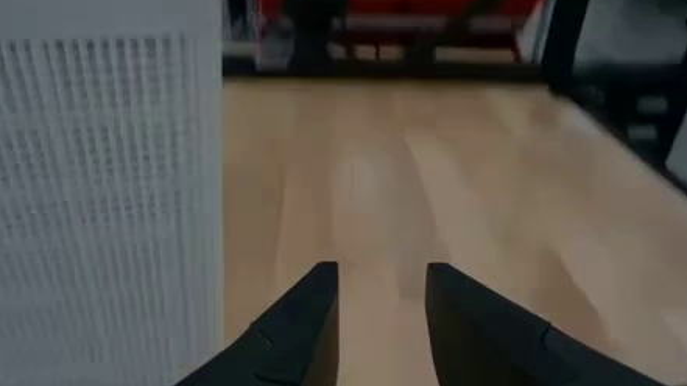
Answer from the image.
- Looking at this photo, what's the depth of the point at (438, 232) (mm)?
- Approximately 405 mm.
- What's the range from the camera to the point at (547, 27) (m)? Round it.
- Approximately 0.71 m.
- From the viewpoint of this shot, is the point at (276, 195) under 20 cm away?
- No.
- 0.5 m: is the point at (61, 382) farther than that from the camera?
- No.
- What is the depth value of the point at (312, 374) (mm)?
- Approximately 65 mm.
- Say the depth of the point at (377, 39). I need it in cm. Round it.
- Approximately 189 cm.
